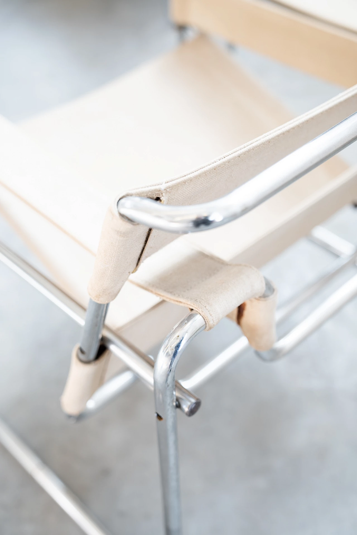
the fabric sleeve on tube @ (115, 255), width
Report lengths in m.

0.041 metres.

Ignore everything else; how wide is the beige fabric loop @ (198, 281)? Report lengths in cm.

8.5 centimetres.

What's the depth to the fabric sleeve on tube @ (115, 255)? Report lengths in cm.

79.3 centimetres.

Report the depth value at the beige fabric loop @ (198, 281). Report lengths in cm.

90.5 centimetres.

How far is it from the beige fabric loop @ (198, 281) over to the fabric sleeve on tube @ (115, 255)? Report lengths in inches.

5.6 inches.

